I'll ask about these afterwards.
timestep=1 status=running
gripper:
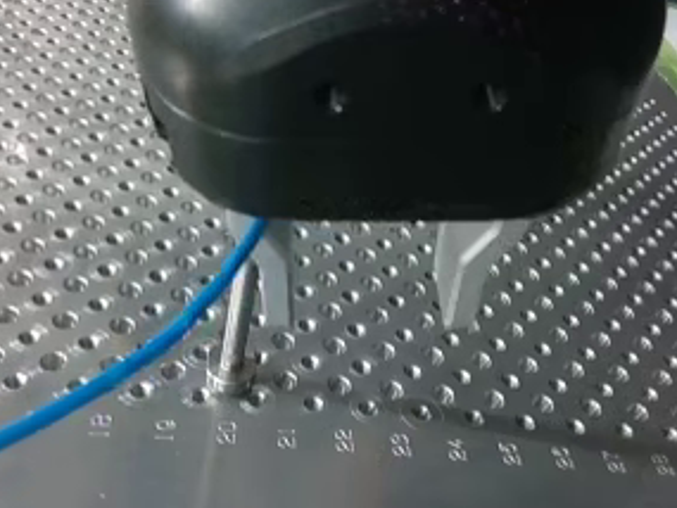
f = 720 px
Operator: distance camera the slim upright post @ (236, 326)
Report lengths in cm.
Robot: roughly 24 centimetres
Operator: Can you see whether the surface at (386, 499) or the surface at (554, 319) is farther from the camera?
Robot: the surface at (554, 319)
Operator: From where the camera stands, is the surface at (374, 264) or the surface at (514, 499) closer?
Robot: the surface at (514, 499)
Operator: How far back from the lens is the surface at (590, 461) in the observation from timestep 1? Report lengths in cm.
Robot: roughly 26 centimetres
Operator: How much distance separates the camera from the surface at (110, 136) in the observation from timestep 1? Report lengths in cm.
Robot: roughly 36 centimetres
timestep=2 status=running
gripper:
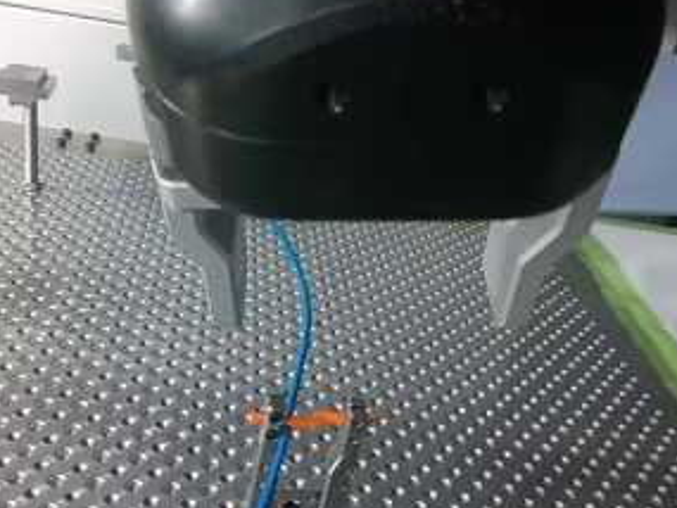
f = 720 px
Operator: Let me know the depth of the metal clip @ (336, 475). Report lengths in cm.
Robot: roughly 22 centimetres
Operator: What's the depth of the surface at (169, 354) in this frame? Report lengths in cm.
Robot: roughly 49 centimetres
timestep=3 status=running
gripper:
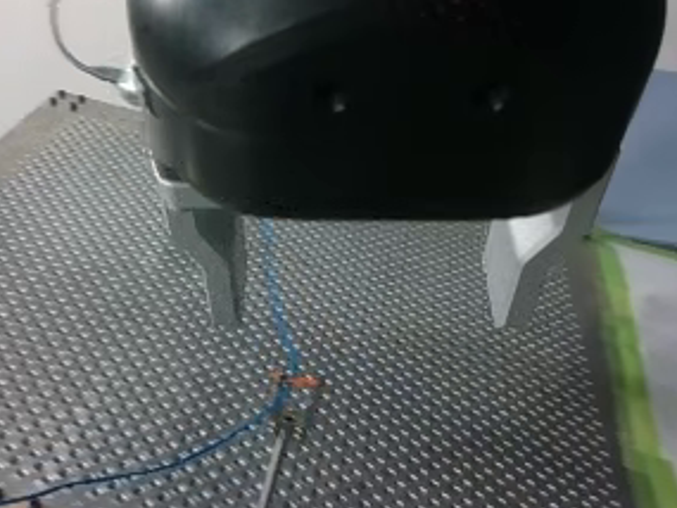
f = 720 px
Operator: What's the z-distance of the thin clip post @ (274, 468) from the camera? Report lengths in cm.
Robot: roughly 52 centimetres
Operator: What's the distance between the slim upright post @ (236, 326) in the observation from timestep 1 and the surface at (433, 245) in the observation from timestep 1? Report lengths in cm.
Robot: roughly 14 centimetres
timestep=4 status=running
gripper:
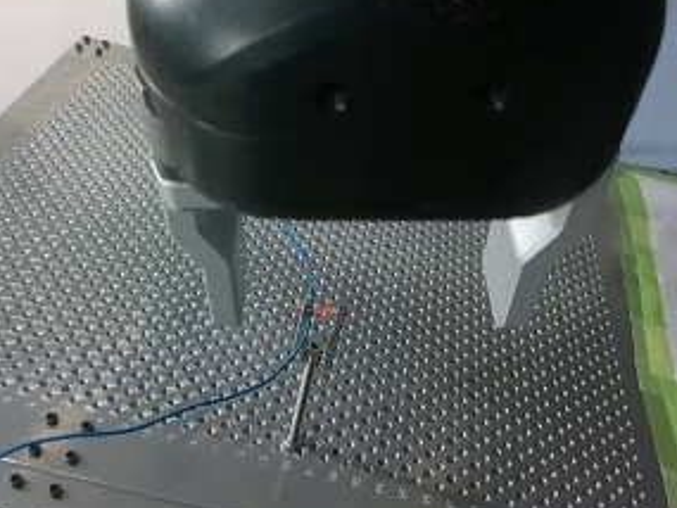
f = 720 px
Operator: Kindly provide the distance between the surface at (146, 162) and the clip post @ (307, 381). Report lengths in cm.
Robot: roughly 44 centimetres
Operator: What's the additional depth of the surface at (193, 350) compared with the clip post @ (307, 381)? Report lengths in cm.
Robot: roughly 11 centimetres
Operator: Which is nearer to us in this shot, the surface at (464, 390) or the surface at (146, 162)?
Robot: the surface at (464, 390)
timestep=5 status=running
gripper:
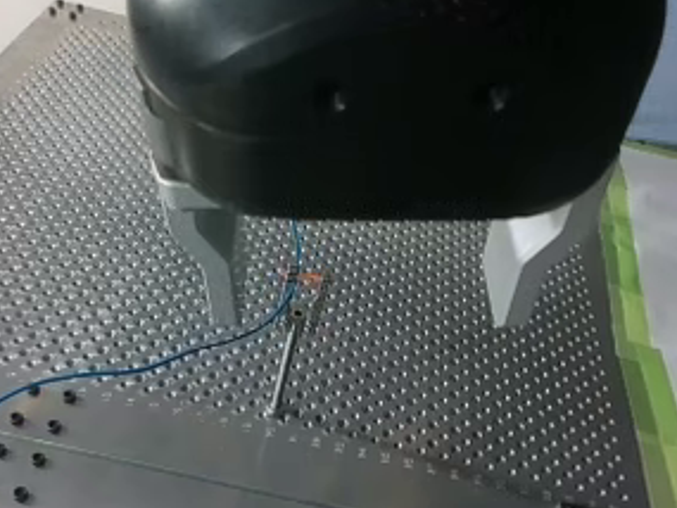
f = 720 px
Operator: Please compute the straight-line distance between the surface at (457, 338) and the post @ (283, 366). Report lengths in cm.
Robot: roughly 22 centimetres
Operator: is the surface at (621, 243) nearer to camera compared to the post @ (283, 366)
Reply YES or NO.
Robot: NO
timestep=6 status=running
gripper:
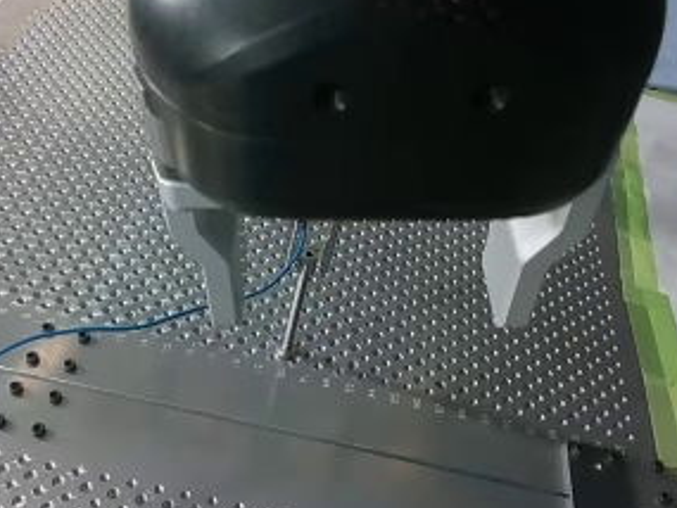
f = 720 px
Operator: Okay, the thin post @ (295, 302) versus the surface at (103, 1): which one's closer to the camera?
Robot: the thin post @ (295, 302)
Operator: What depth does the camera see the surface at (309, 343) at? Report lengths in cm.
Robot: roughly 64 centimetres
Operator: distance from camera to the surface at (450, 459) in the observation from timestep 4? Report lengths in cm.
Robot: roughly 63 centimetres
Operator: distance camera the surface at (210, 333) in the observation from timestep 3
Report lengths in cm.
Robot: roughly 73 centimetres
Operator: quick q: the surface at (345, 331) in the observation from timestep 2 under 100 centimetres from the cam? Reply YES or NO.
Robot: YES
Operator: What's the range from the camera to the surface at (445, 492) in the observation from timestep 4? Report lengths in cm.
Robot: roughly 60 centimetres
